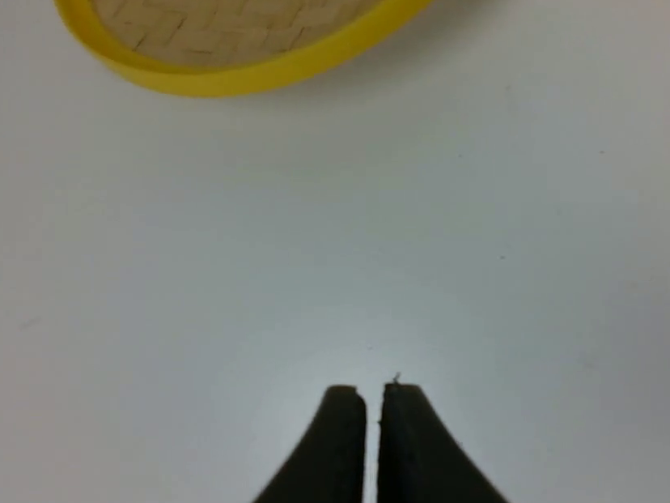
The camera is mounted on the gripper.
- How far into the scene is the spot at pixel 379,98, counting from the camera in millimetres?
- 410 millimeters
- What's the z-distance of the spot at pixel 417,289 from the camera in millimetres?
- 388 millimeters
- How far does the spot at pixel 132,232 lie from the point of view of this shot in millimetres?
- 435 millimeters
- The spot at pixel 161,488 — depth in millimetres?
- 406 millimeters
- How far does the spot at pixel 217,185 sit from the spot at pixel 421,166 in millimetres?
- 119 millimeters
